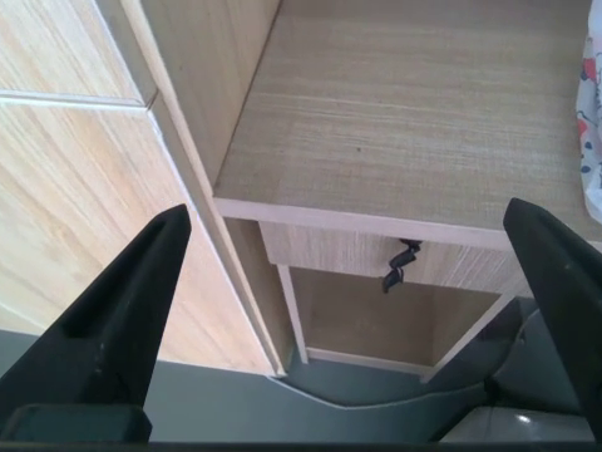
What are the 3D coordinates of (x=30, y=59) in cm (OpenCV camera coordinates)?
(-13.8, -8.5, 21.1)

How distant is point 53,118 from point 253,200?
0.450 ft

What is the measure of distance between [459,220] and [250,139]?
0.584ft

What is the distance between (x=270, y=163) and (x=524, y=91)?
0.24m

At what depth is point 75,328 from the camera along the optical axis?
0.284 feet

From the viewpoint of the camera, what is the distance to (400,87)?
37.1 cm

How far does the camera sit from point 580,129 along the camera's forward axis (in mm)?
319

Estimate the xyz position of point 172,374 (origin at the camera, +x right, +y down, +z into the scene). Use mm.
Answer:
(-268, 311, 848)

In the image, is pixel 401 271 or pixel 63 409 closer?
pixel 63 409

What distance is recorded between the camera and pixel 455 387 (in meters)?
0.81

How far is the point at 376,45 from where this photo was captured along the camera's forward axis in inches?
15.89

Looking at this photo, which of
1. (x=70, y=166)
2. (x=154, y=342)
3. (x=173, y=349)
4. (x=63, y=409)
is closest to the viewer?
(x=63, y=409)

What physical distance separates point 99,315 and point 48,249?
380 mm

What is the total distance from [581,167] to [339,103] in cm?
19.7

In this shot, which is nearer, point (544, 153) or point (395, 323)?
point (544, 153)

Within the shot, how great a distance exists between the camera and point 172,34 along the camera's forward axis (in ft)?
0.75

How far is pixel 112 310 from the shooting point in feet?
0.30

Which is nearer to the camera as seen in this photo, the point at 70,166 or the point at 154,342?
the point at 154,342

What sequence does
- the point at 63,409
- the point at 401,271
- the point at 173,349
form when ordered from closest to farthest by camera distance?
the point at 63,409, the point at 401,271, the point at 173,349

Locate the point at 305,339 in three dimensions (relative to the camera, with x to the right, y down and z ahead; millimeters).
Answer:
(8, 200, 714)

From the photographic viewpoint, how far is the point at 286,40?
1.355ft

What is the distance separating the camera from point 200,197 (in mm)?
310

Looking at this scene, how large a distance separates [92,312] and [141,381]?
2.1 centimetres
